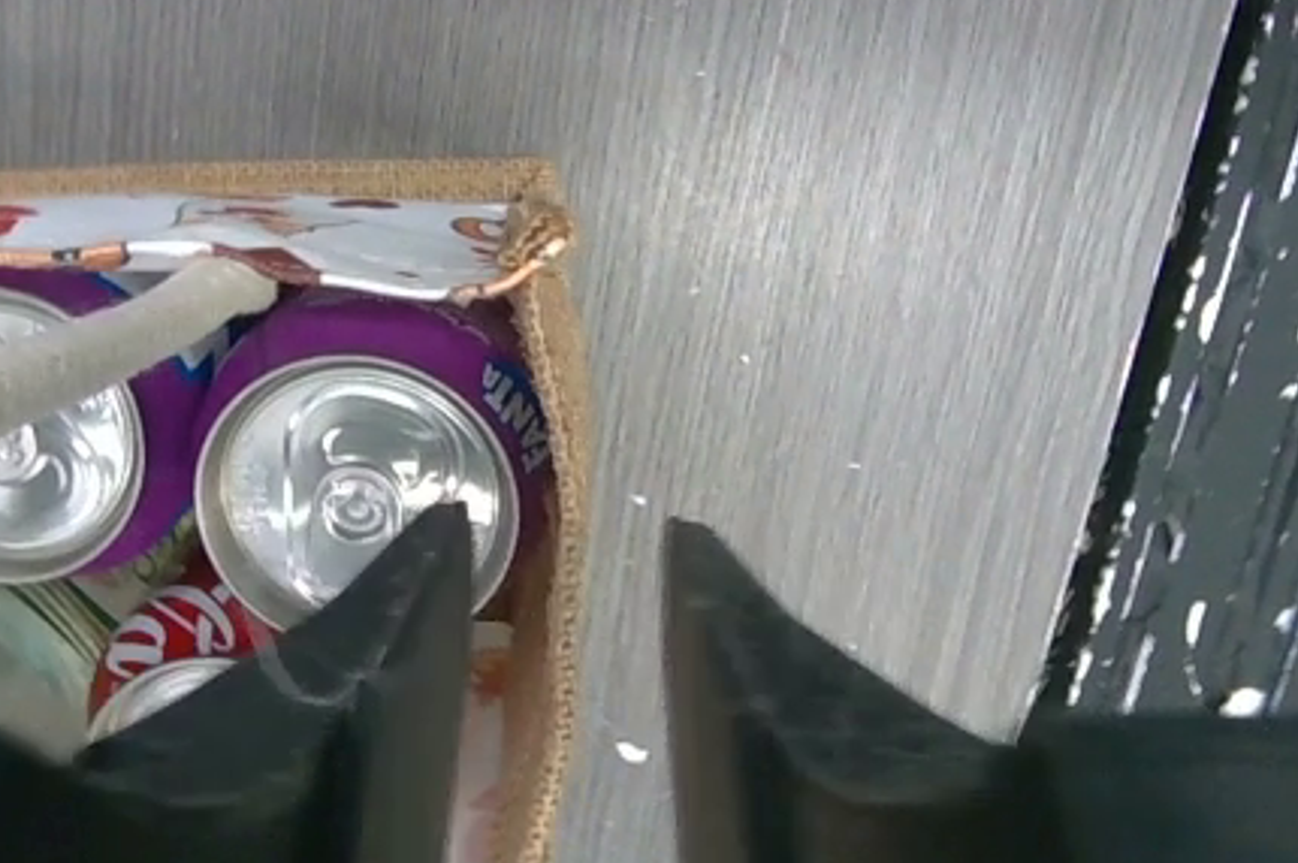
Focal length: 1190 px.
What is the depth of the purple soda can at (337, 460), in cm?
19.2
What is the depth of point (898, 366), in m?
0.325
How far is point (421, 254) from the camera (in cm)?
19.0
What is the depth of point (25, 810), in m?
0.037
